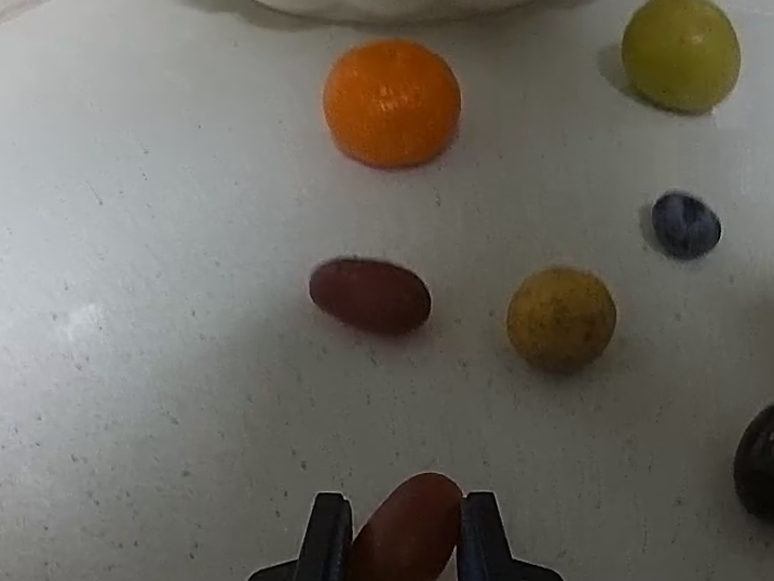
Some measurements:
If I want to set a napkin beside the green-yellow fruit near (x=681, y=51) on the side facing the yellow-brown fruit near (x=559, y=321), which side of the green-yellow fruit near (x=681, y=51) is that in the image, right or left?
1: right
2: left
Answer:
2
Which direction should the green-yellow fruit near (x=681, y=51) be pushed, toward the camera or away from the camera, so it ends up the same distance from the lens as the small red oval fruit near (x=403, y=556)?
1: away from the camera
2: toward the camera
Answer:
2
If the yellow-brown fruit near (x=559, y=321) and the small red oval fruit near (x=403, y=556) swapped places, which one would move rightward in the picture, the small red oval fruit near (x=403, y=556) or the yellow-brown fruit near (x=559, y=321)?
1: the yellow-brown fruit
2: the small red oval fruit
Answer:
2
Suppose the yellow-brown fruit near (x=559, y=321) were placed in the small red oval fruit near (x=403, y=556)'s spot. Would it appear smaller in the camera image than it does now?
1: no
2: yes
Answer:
1
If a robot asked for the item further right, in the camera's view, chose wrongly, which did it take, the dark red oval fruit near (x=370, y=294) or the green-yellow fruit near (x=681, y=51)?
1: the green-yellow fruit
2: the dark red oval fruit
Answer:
2
